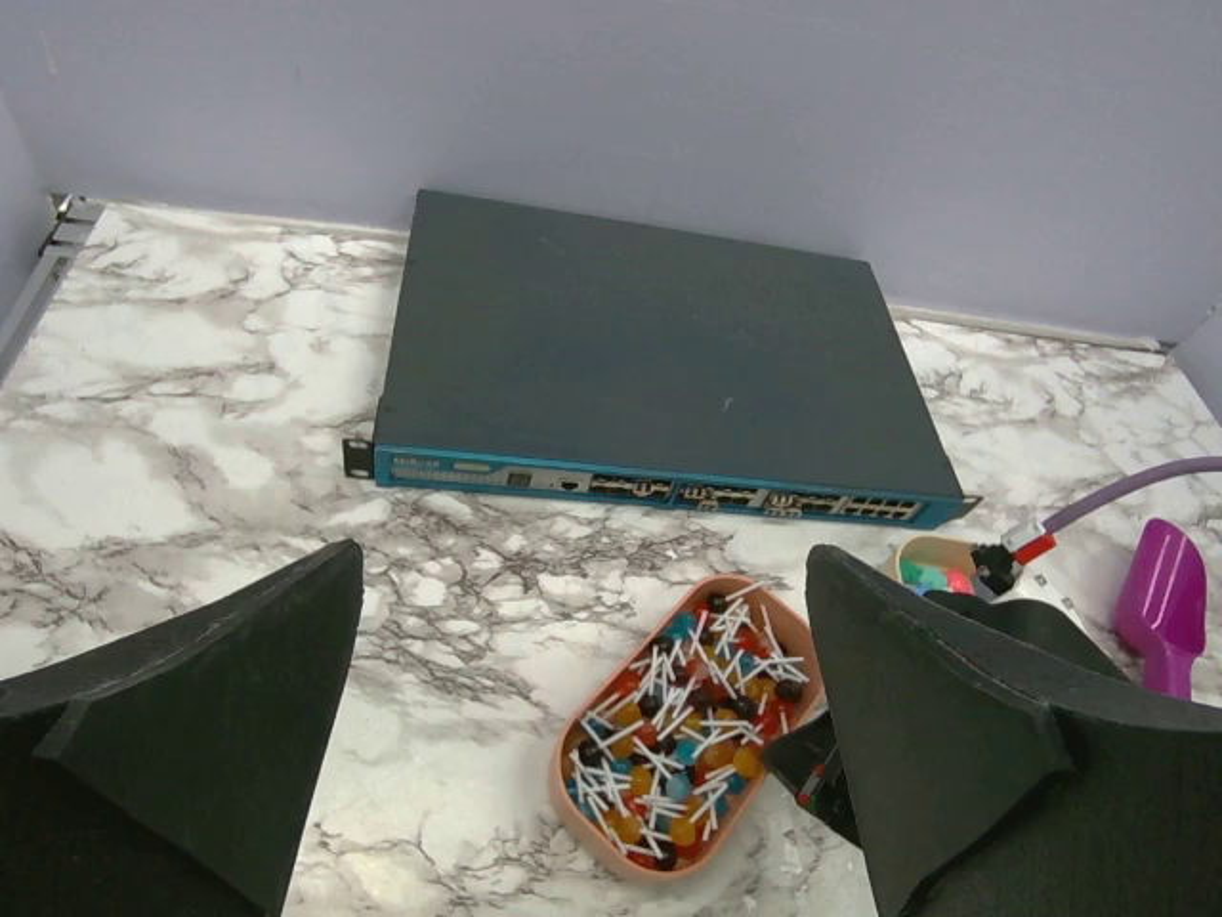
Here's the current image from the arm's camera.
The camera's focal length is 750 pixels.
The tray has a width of 0.105 metres.
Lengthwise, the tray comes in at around 0.194 metres.
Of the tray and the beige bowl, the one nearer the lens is the tray.
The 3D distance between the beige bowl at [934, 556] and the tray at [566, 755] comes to 0.319 metres.
